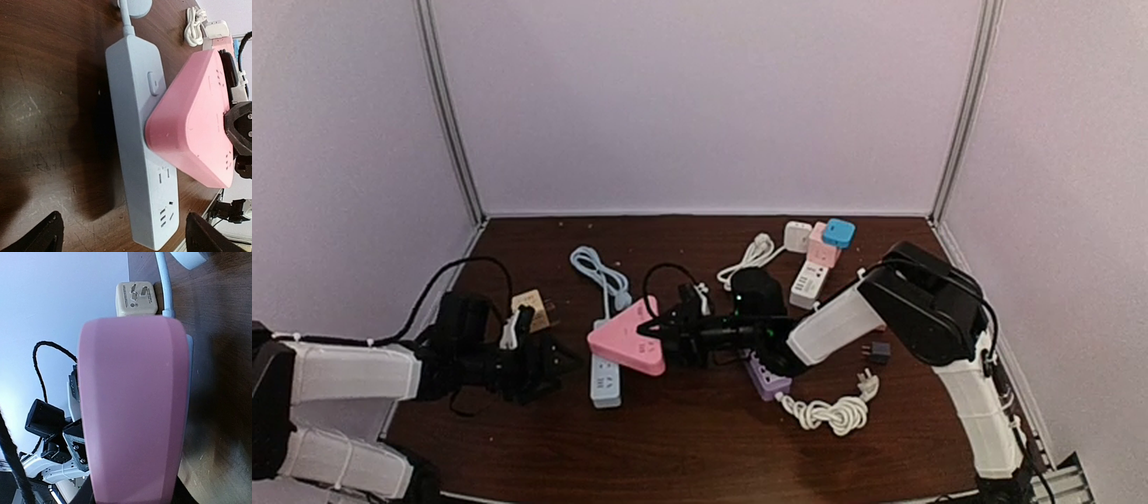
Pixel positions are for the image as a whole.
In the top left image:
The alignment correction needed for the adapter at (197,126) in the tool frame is 1.8 in to the right and 1.9 in up.
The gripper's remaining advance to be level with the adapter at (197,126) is 1.3 in.
